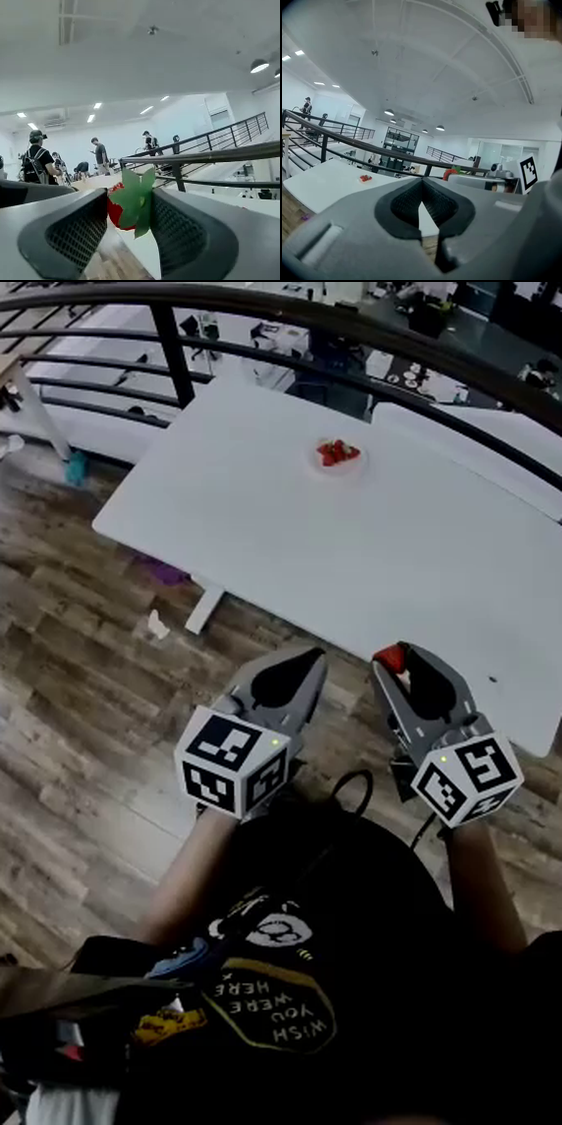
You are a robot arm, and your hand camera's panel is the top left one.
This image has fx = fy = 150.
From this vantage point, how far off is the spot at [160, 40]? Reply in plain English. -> 342 centimetres.
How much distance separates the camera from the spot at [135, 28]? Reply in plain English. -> Somewhere near 284 centimetres.
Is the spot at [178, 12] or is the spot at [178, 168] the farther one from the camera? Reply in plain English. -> The spot at [178, 12] is further away.
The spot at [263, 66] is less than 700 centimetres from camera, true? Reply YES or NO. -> YES
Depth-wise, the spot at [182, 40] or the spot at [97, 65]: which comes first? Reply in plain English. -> Should be the spot at [97, 65].
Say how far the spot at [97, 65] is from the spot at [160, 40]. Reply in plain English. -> Around 197 centimetres.
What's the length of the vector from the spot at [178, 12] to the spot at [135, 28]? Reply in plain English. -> It's about 106 centimetres.
